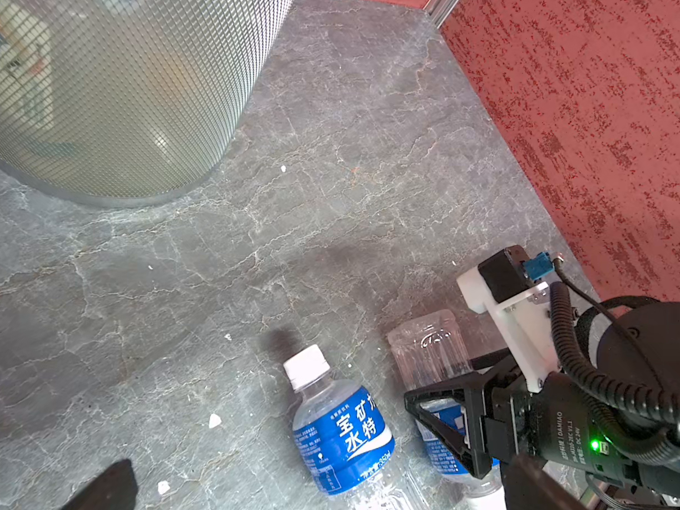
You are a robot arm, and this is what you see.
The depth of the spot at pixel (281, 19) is 23.6 centimeters.
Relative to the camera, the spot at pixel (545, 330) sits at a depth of 25.1 centimeters.
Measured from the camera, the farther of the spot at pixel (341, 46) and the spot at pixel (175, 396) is the spot at pixel (341, 46).
